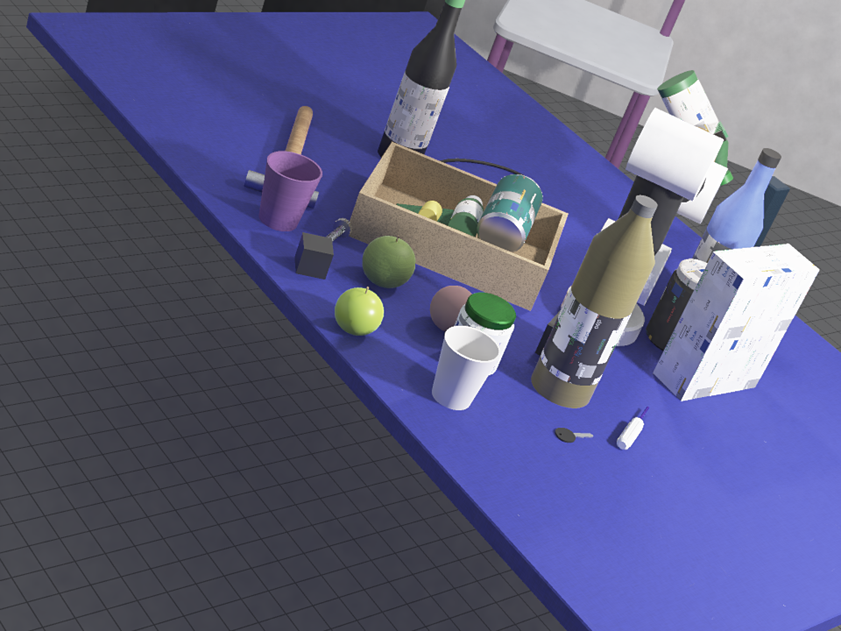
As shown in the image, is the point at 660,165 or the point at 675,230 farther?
the point at 675,230

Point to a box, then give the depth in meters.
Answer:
(734, 320), 2.163 meters

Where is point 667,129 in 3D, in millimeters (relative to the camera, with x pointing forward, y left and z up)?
(2084, -333, 252)

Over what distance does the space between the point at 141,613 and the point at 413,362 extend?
0.71 meters

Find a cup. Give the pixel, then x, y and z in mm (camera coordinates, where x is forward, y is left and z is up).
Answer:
(287, 189), at (2206, 190, 180)

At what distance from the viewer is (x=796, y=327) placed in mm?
2525

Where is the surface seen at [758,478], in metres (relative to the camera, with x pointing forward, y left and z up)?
(2.120, -0.464, -0.225)

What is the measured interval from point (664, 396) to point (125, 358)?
47.24 inches

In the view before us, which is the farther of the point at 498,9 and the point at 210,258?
the point at 498,9

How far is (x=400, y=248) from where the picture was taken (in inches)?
86.00

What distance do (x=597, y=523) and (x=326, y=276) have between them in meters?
0.54

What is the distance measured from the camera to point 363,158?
8.294 ft

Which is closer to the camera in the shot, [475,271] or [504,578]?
[475,271]

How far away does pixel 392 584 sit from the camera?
2704 mm

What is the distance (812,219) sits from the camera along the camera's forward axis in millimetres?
4581

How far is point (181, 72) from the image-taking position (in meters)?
2.57

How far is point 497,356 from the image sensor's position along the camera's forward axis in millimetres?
2002

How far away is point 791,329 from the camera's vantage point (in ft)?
8.25

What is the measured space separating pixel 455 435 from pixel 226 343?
1238mm
